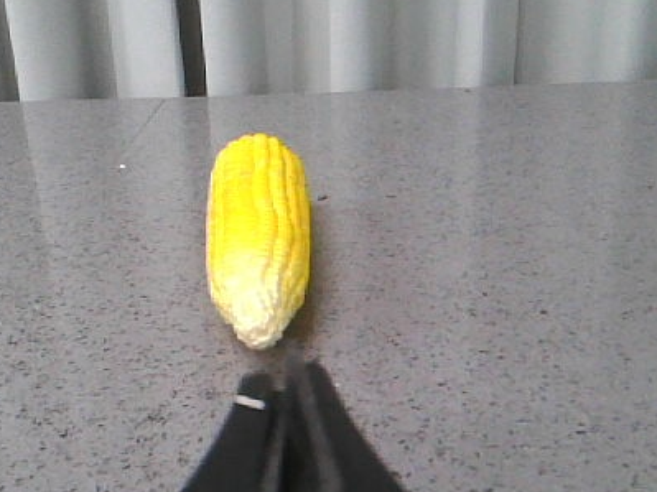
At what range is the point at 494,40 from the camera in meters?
0.719

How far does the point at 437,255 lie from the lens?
1.333ft

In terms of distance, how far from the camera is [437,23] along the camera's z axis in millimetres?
719

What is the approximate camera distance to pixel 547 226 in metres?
0.439

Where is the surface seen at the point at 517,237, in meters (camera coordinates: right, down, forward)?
(0.097, -0.005, 0.426)

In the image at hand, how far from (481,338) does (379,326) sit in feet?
0.135

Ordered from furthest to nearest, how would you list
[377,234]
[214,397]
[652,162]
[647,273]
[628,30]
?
[628,30], [652,162], [377,234], [647,273], [214,397]

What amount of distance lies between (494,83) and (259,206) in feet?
1.459

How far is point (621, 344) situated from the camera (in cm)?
32.8

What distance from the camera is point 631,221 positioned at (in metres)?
0.442

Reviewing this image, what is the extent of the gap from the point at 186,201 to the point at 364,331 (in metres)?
0.187

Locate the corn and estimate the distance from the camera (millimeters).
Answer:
[259, 237], 327 millimeters

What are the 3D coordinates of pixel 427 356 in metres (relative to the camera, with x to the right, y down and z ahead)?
(0.038, 0.043, 0.322)

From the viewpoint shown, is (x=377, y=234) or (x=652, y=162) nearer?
(x=377, y=234)

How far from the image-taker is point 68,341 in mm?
335

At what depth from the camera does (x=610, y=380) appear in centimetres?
30.5

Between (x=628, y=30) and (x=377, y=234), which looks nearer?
(x=377, y=234)

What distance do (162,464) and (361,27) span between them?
1.717 ft
